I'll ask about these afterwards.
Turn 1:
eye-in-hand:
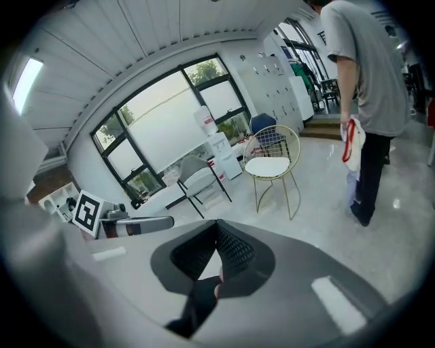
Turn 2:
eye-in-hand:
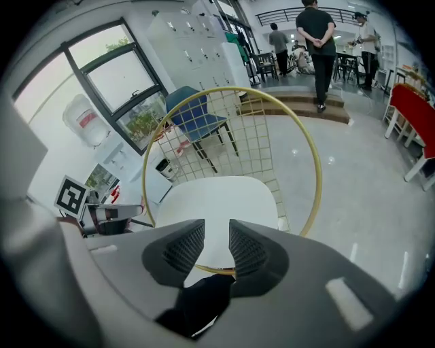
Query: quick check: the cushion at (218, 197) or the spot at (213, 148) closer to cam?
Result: Of the cushion at (218, 197) and the spot at (213, 148), nearest the camera position is the cushion at (218, 197).
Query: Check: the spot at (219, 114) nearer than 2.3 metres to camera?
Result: yes
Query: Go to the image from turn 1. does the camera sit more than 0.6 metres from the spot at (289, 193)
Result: yes
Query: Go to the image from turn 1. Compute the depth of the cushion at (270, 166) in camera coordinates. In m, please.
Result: The camera depth at the cushion at (270, 166) is 0.86 metres.
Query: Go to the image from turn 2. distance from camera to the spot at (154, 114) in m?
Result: The camera is separated from the spot at (154, 114) by 1.40 metres.
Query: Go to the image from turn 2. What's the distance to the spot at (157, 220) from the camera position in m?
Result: The spot at (157, 220) has a depth from the camera of 0.33 metres.
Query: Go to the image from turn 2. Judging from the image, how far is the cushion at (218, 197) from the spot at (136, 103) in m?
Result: The real-world distance between the cushion at (218, 197) and the spot at (136, 103) is approximately 1.74 metres.
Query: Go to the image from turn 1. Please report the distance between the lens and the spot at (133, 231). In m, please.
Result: The z-distance from the camera to the spot at (133, 231) is 0.13 metres.
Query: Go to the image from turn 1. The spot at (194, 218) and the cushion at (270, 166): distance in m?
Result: The distance from the spot at (194, 218) to the cushion at (270, 166) is 1.34 metres.
